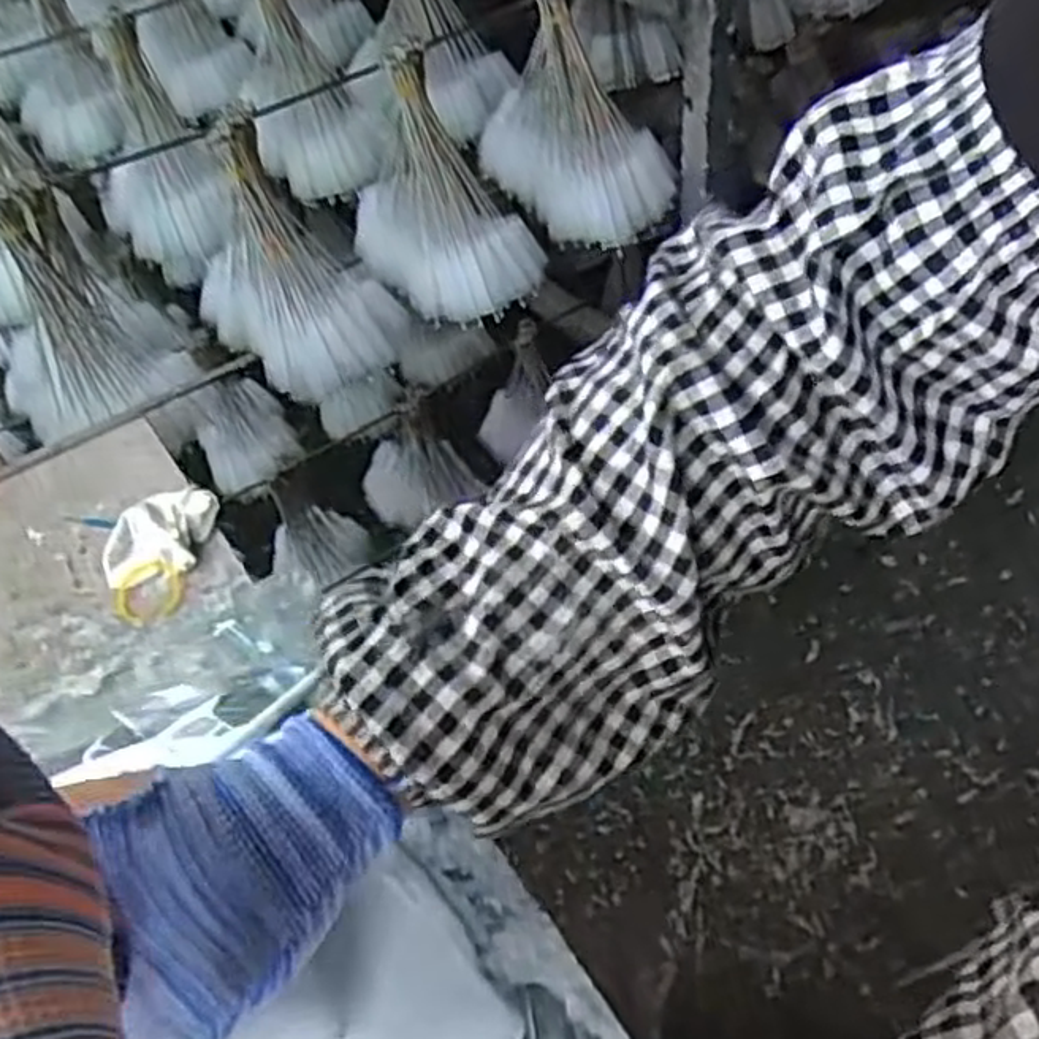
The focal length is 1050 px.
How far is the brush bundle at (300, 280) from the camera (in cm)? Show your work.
Edges: (217, 137), (396, 354)
Actual size: about 21.6 cm
Size in the image = sqrt((396 - 217)^2 + (354 - 137)^2) = 281 px
Distance from the camera = focal length * actual size / size in the image = 1050 * 21.6 / 281 = 80.7 cm
